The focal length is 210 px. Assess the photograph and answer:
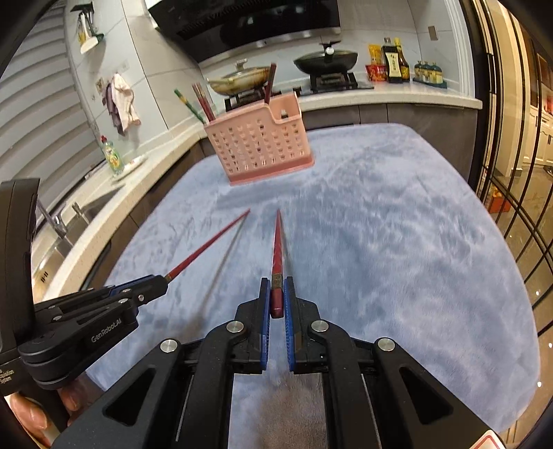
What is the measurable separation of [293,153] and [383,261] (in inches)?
10.77

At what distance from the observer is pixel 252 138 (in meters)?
0.373

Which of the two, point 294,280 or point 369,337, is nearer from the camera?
point 369,337

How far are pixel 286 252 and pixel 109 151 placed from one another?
1.091m

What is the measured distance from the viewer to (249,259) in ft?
0.904

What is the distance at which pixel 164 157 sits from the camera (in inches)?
24.55

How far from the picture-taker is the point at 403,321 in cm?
15.9

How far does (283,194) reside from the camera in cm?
36.0

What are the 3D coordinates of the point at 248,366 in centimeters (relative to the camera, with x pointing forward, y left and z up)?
(6.2, 1.0, -4.6)

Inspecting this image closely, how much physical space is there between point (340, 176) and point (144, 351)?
1.328ft

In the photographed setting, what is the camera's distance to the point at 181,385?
52 mm

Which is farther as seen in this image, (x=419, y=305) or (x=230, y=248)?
(x=230, y=248)

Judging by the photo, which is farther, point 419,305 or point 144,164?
point 144,164

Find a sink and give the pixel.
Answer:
(77, 231)

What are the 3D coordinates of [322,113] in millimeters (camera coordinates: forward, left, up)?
(727, -173, 460)

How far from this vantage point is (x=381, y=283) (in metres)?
0.194

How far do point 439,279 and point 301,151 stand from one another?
0.327 metres

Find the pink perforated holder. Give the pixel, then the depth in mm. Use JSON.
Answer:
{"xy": [258, 145], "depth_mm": 383}

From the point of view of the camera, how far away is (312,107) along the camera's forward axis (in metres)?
0.707
